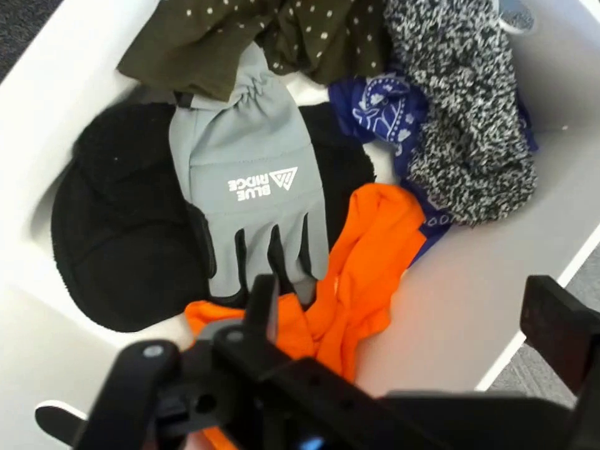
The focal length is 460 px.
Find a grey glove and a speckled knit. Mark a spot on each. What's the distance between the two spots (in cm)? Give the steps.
Grey glove: at (240, 141), depth: about 32.0 cm
Speckled knit: at (470, 166), depth: about 32.7 cm
Offset in the image plane: about 16.4 cm
Depth offset = 32.7 - 32.0 = 0.7 cm
Straight-line distance = sqrt(offset in the image plane^2 + depth offset^2) = sqrt(16.4^2 + 0.7^2) = 16.4 cm
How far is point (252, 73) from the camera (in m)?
0.315
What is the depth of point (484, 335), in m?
0.305
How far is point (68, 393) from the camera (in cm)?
31.7
